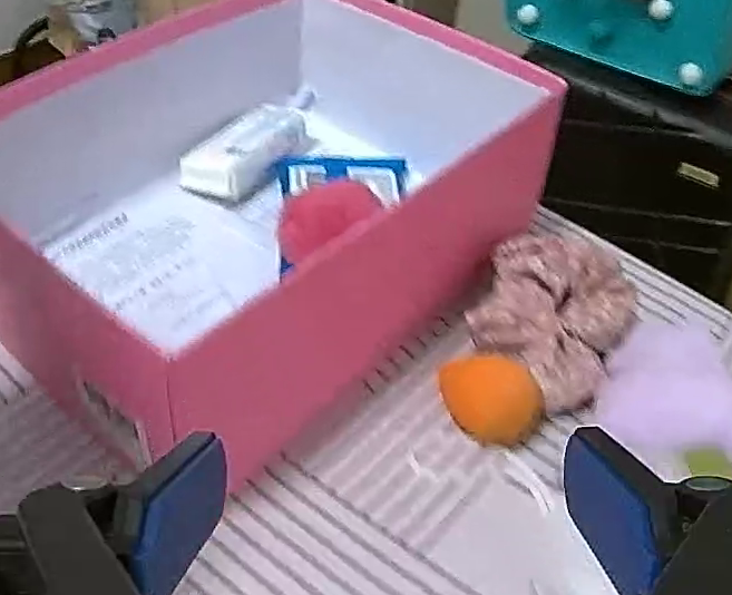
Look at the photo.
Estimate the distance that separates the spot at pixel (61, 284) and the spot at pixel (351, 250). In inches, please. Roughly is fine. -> Straight line: 4 in.
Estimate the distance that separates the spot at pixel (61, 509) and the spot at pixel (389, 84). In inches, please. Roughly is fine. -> Straight line: 18 in.
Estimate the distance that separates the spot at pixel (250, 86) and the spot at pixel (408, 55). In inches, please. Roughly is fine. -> Straight line: 4 in.
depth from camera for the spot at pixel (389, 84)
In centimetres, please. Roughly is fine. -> 52 cm from the camera.
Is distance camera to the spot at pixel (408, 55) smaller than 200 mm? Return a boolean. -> False
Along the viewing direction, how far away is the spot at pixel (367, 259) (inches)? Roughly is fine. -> The spot at pixel (367, 259) sits about 14 in away.
